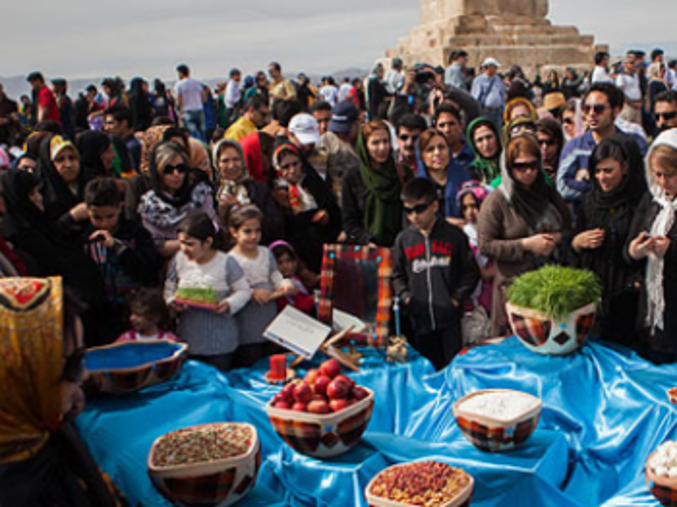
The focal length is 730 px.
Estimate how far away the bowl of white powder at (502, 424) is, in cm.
303.1
